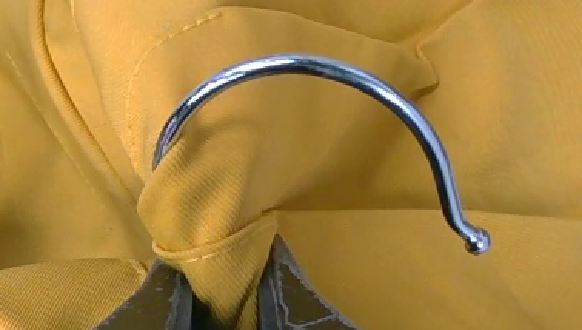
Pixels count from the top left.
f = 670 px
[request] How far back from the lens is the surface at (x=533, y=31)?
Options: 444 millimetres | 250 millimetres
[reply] 250 millimetres
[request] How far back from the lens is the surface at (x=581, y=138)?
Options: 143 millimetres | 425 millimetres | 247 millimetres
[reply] 247 millimetres
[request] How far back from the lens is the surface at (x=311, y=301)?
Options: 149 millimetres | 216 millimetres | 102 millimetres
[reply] 102 millimetres
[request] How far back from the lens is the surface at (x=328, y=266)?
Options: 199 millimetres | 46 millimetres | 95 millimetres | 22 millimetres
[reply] 199 millimetres
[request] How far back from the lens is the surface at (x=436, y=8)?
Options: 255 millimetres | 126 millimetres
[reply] 255 millimetres
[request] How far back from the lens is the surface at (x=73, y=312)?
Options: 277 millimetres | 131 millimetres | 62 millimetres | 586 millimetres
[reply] 131 millimetres
